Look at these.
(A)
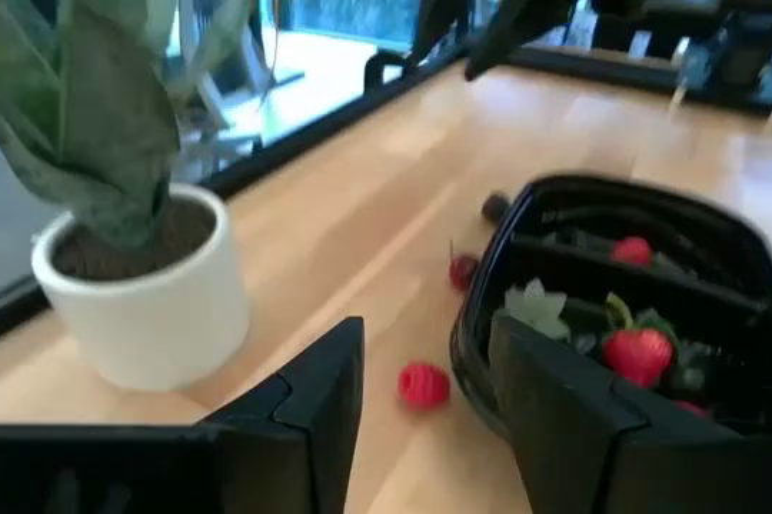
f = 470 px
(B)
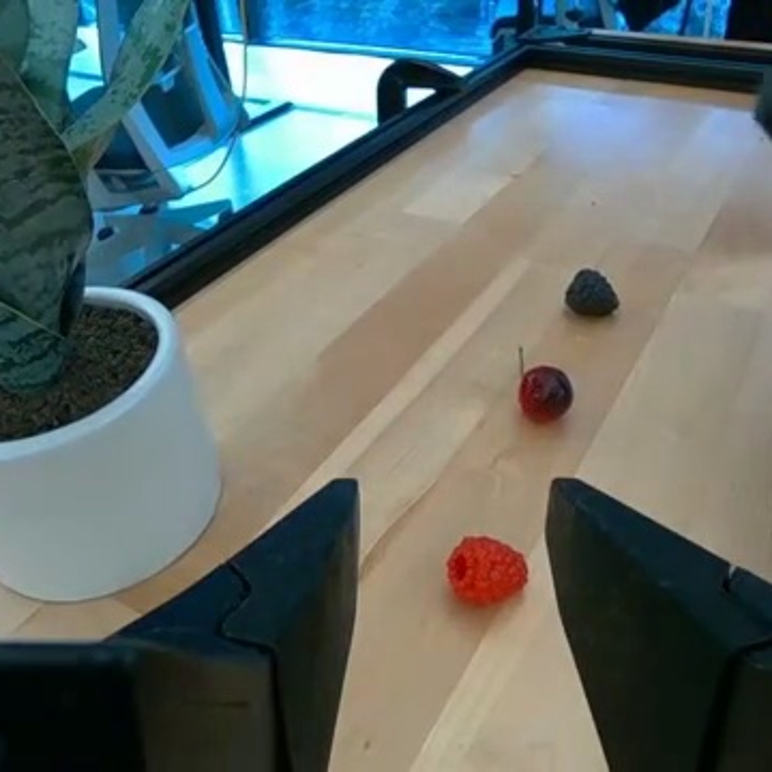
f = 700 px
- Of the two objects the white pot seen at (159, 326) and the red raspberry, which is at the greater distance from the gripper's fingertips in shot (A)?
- The white pot
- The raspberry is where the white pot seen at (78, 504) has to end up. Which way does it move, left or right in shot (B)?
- Right
